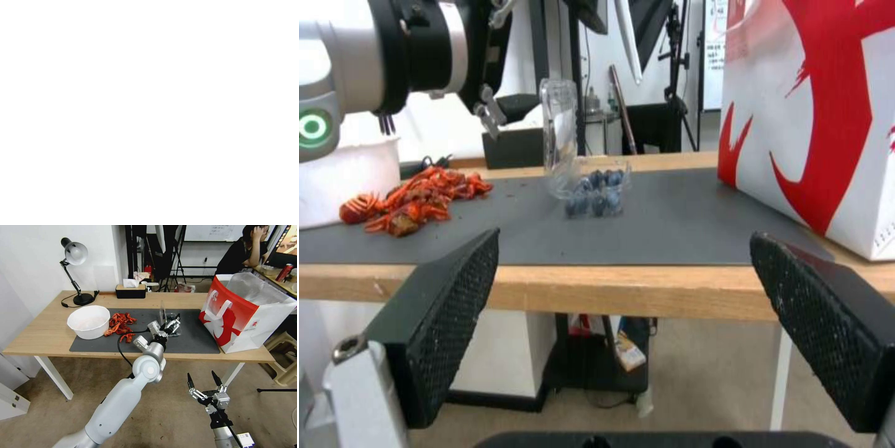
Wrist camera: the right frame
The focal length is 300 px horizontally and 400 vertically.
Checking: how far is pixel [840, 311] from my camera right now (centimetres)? It's roughly 7.5 cm from the lens.
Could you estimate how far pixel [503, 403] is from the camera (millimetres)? It's roughly 1206 mm from the lens.
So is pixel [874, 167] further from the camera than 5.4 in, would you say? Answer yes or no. yes
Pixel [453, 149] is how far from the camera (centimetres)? 95.4 cm from the camera.
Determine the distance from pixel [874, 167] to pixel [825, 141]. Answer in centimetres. Approximately 4.7 cm.
